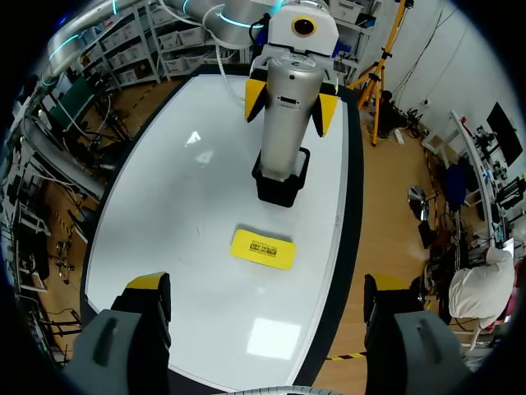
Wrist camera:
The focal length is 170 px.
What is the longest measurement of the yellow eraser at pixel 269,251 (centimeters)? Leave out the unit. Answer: 10.8
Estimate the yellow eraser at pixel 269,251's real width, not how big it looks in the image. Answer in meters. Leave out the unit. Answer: 0.047
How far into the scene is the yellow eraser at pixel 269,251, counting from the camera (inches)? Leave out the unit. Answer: 11.2
